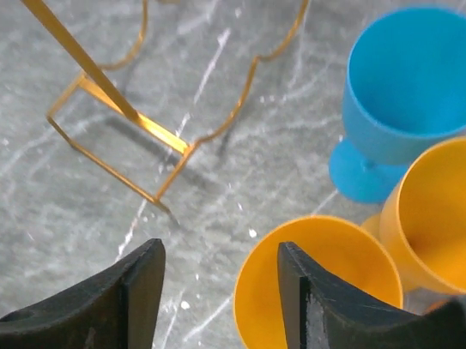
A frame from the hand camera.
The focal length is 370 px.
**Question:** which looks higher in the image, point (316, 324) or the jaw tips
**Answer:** The jaw tips

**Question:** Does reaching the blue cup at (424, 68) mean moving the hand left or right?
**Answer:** Right

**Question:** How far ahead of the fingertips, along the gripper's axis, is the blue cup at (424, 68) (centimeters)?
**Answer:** 15.3 cm

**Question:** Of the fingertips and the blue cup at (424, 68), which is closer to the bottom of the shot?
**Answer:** The fingertips

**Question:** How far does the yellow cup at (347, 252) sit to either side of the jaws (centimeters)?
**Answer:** Right: 6.9 cm

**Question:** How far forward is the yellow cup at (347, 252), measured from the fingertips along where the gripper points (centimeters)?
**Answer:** 3.2 cm

